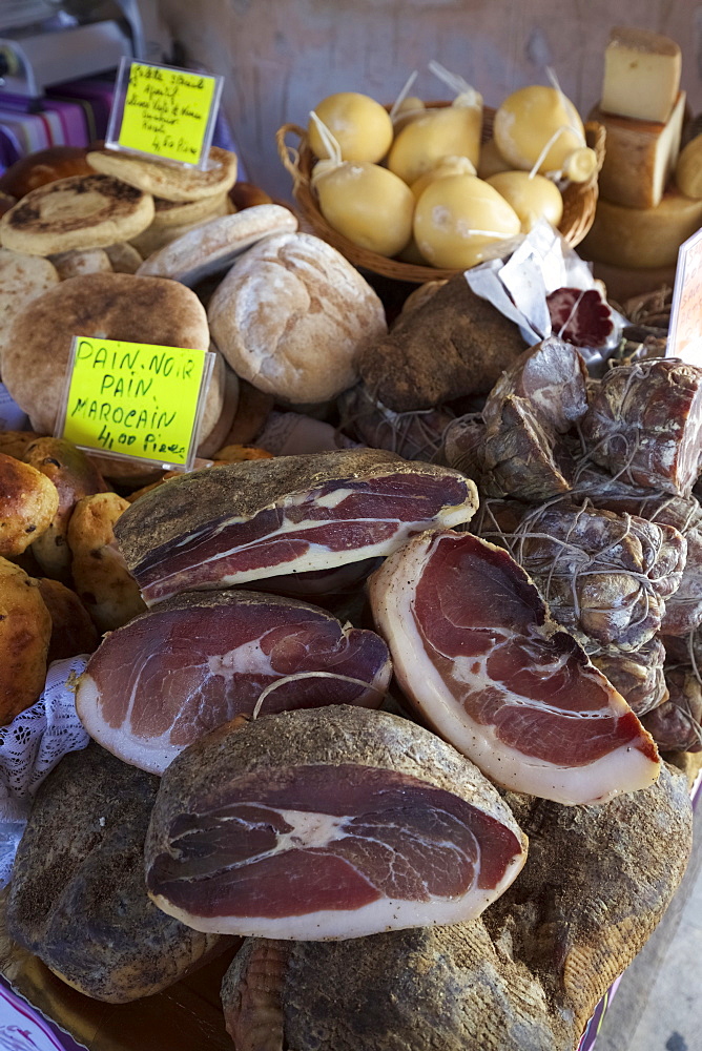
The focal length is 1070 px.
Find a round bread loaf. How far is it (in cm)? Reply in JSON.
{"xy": [294, 317], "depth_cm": 115.5}
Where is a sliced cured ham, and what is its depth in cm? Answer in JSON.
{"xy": [328, 828], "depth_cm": 77.1}
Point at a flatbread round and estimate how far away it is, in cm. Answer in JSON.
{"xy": [218, 244], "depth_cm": 120.9}
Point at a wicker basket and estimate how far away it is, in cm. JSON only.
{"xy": [392, 266], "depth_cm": 132.5}
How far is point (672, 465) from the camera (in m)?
0.922
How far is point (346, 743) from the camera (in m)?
0.767
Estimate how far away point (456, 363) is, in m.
1.122
